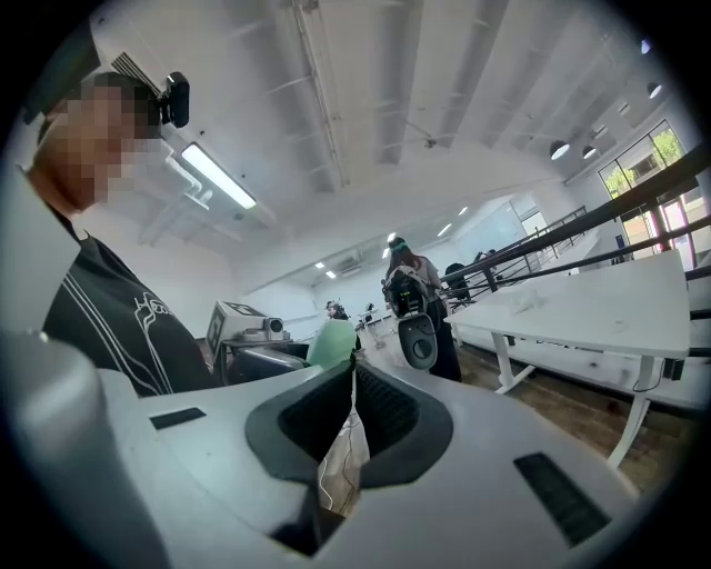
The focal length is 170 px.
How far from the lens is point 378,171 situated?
316.5 centimetres

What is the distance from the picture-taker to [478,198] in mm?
3160

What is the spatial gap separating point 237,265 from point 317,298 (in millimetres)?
2777

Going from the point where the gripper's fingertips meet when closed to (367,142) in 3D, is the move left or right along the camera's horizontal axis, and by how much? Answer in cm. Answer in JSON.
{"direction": "right", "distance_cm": 20.3}

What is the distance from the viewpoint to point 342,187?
10.244 feet

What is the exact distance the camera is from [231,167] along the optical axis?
1758 mm

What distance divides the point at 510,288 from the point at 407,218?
2.495 metres

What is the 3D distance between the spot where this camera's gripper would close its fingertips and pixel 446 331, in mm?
1496

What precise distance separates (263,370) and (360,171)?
3661mm

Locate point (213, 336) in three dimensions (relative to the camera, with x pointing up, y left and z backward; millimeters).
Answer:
(-71, 184, -174)

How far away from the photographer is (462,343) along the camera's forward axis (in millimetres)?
2082

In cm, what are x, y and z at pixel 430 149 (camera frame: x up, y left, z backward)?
(298.2, -168.8, -303.2)

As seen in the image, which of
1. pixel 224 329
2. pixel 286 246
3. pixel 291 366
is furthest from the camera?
pixel 286 246

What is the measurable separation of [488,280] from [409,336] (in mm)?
949

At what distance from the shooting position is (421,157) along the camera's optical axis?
317.0 centimetres

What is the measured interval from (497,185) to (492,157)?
929mm

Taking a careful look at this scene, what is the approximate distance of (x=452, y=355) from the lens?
1.308m

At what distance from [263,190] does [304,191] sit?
789 millimetres

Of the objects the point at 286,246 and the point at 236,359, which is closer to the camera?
the point at 236,359

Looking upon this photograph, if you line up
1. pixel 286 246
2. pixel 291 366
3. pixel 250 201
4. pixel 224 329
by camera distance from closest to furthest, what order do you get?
pixel 291 366
pixel 224 329
pixel 250 201
pixel 286 246

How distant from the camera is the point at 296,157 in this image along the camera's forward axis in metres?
2.151

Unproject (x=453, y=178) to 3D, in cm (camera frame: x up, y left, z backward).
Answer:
(233.0, -221.7, -313.1)

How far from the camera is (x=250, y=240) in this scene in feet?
10.395

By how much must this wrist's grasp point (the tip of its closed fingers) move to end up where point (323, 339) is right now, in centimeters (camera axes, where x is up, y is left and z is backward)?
(0.4, 2.0, -3.0)

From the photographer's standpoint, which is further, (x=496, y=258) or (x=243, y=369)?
(x=496, y=258)

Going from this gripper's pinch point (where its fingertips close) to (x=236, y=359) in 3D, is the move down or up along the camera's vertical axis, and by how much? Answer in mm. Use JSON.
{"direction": "down", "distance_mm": 30}

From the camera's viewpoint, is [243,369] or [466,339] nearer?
[243,369]
